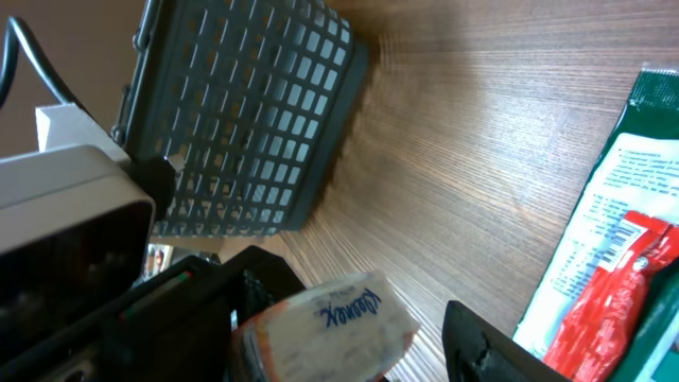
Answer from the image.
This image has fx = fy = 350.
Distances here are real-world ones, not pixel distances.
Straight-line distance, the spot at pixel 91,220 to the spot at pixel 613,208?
27.6 cm

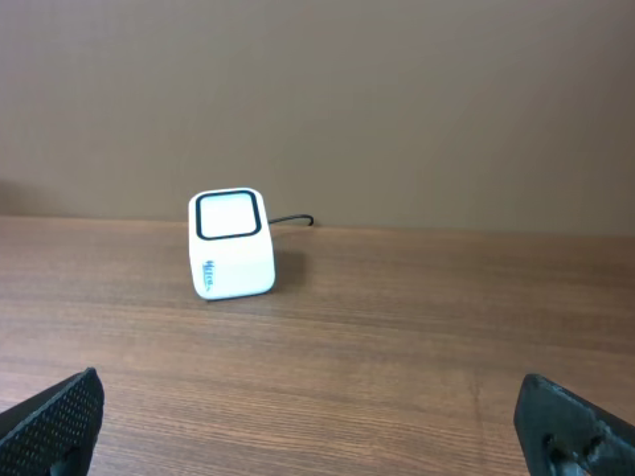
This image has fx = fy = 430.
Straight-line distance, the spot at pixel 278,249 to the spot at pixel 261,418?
27.8 cm

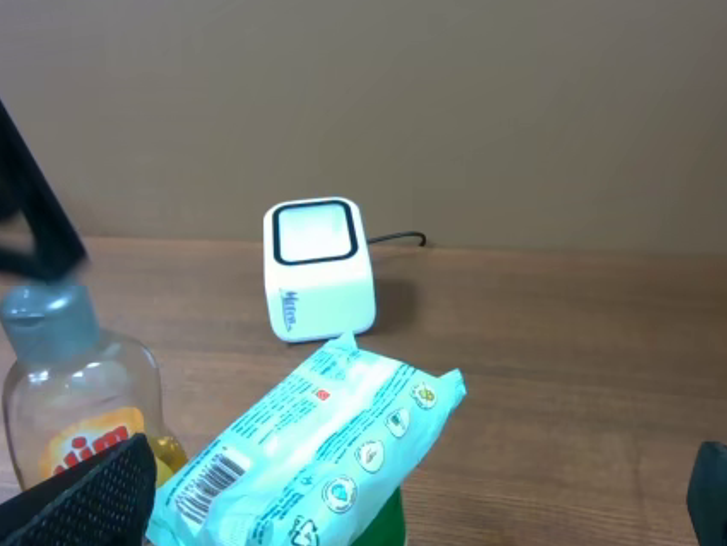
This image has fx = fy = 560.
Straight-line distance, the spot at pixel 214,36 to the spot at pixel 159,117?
11.9 cm

